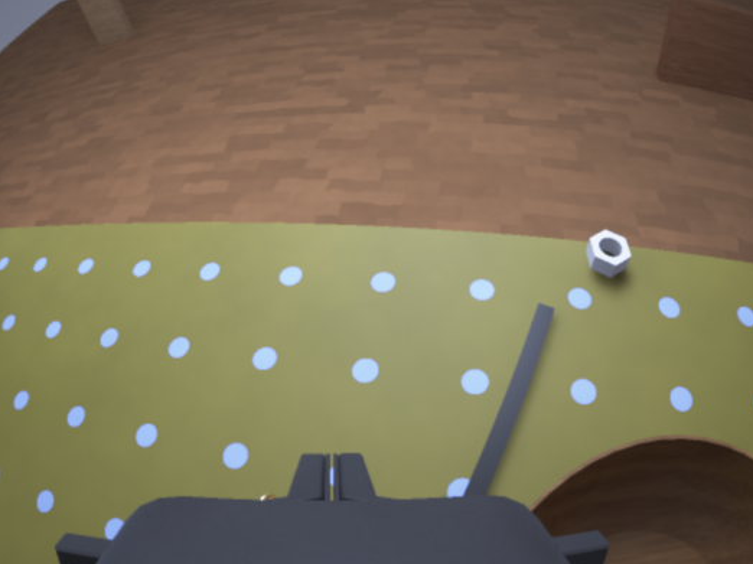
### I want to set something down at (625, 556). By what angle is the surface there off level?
0 deg

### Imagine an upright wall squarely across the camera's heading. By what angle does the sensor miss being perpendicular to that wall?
37 deg

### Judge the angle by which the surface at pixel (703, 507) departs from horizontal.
43 deg

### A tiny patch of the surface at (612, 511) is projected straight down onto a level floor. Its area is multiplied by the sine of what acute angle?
52 deg

